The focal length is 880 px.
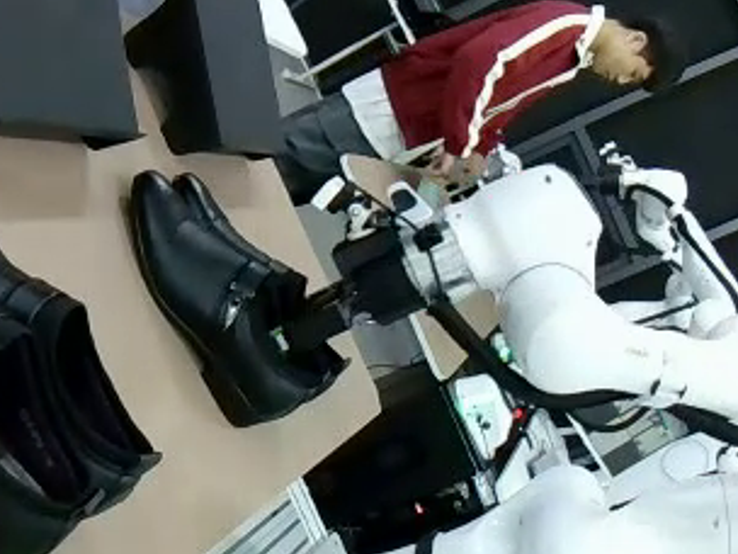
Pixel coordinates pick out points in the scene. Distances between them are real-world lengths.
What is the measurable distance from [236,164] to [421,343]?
1.025 m

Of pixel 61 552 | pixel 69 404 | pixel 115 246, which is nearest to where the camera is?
pixel 69 404

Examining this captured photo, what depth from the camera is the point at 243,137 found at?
103.0 cm

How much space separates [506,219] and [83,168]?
1.278ft

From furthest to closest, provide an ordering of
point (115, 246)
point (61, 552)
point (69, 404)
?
point (115, 246) → point (61, 552) → point (69, 404)

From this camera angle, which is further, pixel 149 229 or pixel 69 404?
pixel 149 229

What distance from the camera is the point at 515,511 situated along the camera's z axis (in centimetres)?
100.6

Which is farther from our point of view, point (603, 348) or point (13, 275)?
point (603, 348)

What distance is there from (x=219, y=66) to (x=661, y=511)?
0.702m

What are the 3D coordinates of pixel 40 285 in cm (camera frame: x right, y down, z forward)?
(-20.3, 0.2, 52.0)

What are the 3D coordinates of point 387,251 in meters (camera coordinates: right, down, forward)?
(0.017, -0.024, 0.822)

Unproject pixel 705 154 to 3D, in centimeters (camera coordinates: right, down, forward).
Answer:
(175.3, -66.8, 436.6)

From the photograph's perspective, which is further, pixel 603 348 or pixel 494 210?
pixel 494 210

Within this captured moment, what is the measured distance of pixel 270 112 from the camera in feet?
3.680

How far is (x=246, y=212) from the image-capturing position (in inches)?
43.38

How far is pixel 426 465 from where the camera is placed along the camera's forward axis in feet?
6.898

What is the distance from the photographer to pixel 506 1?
4.495 meters

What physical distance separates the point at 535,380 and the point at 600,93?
13.178 feet

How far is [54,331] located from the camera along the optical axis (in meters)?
0.496

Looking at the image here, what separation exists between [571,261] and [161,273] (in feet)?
1.226

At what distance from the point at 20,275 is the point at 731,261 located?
4.441 meters

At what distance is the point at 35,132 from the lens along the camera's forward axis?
2.331 ft

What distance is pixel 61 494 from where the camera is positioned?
1.487 feet
